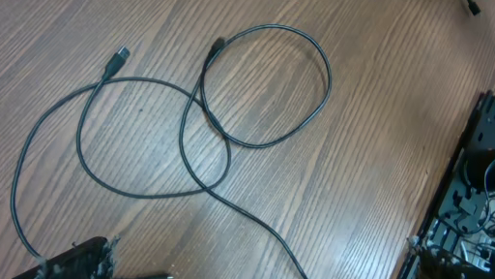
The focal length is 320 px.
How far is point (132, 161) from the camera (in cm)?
39.6
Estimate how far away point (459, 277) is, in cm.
7.5
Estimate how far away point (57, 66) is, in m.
0.390
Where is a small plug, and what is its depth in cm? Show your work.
Location: (118, 59)
Opposite edges: (102, 79), (127, 48)
Size in the image = √((127 − 102)² + (79 − 48)²) = 40 px
Physical size ≈ 5.1 cm
Distance from the camera = focal length × physical size ÷ size in the image = 320 × 5.1 ÷ 40 = 40.8 cm
